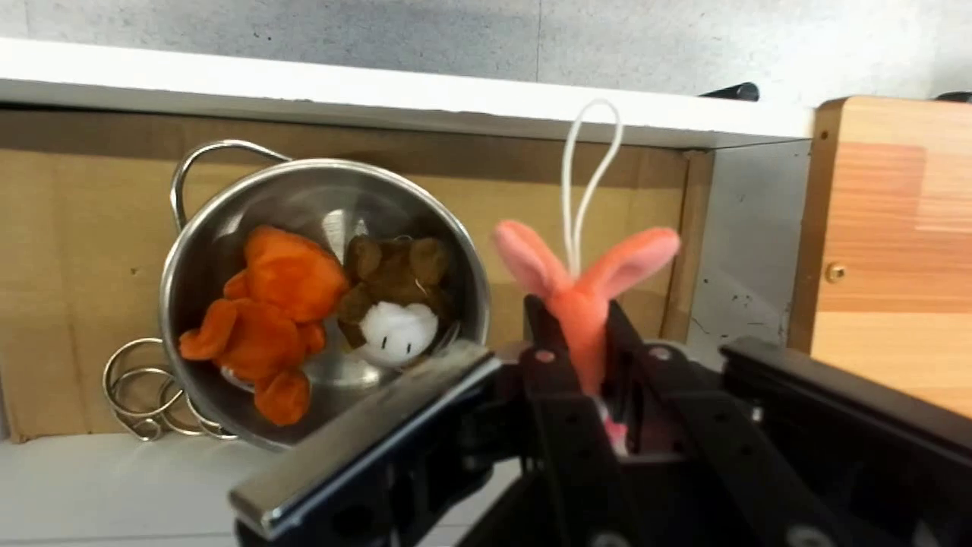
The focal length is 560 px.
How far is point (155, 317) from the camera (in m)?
0.25
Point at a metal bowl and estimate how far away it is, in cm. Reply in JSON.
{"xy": [304, 197], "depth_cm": 23.7}
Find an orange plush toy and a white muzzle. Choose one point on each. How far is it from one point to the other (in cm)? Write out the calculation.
Orange plush toy: at (281, 305), depth ≈ 22.2 cm
White muzzle: at (399, 330), depth ≈ 23.1 cm
Offset across the image ≈ 4.7 cm
Depth offset = 23.1 - 22.2 = 0.9 cm
Total distance = √(offset across the image² + depth offset²) = √(4.7² + 0.9²) = 4.8 cm
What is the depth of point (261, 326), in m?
0.22
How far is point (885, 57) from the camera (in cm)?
81.9
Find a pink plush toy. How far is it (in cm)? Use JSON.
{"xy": [582, 327], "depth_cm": 14.5}
